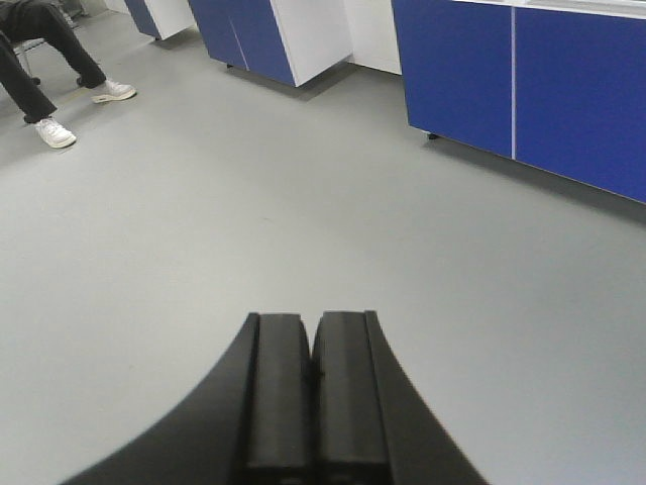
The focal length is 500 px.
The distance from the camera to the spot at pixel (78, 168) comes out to 2.2 meters.
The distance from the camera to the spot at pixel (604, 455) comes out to 0.9 meters.
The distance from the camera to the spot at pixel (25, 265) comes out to 1.7 meters.
